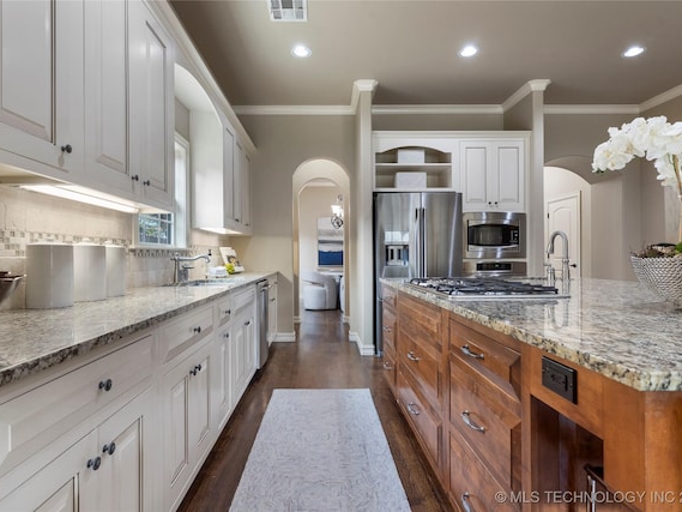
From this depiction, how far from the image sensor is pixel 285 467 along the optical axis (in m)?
1.83

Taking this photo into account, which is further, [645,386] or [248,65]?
[248,65]

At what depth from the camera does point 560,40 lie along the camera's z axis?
327cm

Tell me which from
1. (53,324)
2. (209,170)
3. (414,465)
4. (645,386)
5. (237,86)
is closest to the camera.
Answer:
(645,386)

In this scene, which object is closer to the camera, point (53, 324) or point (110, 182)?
point (53, 324)

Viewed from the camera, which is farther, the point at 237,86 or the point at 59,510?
the point at 237,86

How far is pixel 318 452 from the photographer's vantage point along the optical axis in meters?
1.98

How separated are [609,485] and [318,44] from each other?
139 inches

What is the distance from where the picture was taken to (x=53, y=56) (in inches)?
43.0

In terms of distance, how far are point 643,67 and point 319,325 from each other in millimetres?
5077

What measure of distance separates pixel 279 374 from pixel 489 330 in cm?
259

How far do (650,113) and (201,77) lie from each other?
5492 millimetres

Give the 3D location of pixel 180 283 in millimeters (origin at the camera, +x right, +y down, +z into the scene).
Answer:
(-1218, 208, 2612)

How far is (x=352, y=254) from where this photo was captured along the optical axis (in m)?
4.90

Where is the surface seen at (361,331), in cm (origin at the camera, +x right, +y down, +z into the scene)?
(24, 90, 417)

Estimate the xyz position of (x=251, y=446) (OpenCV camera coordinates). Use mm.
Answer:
(-528, 1112, 2030)

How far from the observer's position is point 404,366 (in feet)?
7.21

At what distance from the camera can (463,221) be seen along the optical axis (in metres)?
4.15

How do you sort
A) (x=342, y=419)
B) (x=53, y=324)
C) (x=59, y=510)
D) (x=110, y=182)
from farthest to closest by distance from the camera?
(x=342, y=419) > (x=110, y=182) > (x=53, y=324) > (x=59, y=510)

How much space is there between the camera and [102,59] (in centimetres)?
135

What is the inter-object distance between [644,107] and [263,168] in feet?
16.5

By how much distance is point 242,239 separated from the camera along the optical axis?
463 centimetres

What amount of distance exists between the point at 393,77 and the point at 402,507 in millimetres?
3856
